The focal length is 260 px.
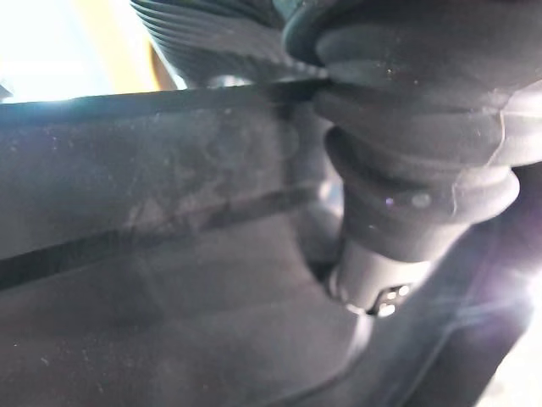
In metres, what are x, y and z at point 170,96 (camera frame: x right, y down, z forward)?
(-0.028, -0.029, 0.065)

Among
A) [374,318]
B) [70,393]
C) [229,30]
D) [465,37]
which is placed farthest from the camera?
[374,318]

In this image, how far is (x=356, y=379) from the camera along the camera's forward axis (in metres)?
0.123

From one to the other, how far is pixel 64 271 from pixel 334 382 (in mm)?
112

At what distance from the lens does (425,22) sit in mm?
34

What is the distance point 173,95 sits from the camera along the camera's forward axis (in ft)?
0.214

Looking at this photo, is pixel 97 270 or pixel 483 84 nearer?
pixel 483 84

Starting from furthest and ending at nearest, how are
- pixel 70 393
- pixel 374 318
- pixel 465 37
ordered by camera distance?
pixel 374 318
pixel 70 393
pixel 465 37

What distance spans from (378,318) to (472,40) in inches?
4.04

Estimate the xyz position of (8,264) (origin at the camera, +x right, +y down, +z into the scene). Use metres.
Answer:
(-0.059, 0.011, 0.055)

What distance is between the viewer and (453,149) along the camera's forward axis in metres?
0.043

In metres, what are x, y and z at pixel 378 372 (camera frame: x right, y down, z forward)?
(0.047, 0.076, 0.121)

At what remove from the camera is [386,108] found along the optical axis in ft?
0.144

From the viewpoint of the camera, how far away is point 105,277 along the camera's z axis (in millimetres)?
65

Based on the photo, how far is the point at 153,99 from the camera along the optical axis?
2.48 inches

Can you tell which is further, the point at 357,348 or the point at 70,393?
the point at 357,348

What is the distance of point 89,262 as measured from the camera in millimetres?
63

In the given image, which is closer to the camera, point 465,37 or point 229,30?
point 465,37

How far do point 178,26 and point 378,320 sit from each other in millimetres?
132

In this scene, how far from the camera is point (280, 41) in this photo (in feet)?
0.243

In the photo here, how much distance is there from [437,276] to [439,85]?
0.128 metres

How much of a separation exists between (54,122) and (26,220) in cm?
2.2
